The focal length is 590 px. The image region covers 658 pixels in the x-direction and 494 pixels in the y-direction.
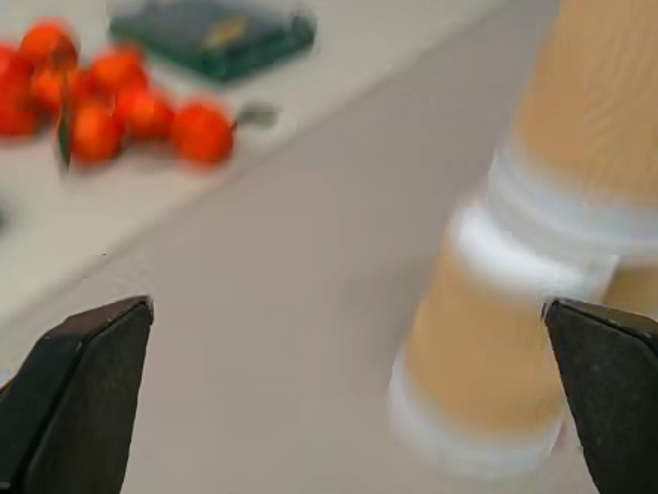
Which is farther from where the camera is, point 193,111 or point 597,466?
point 193,111

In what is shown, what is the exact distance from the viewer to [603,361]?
3.39 inches

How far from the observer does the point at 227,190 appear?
0.366 m

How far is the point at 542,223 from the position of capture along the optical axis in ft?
0.611

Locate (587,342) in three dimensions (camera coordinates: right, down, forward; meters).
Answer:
(0.039, 0.015, 0.091)

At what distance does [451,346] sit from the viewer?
21.1cm

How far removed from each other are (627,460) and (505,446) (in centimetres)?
15.3

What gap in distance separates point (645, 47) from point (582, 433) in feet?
0.354

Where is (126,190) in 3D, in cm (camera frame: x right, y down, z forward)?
(-12.5, -3.5, 36.0)

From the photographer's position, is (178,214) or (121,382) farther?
(178,214)

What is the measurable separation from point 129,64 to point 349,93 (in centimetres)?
17.0

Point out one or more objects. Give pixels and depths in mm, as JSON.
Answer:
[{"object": "top cup", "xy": [640, 70], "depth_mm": 156}]

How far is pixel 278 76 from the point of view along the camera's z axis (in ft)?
1.634

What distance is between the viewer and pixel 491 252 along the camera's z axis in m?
0.198

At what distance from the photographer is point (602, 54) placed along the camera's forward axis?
16.0 cm

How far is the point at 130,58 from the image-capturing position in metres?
0.412
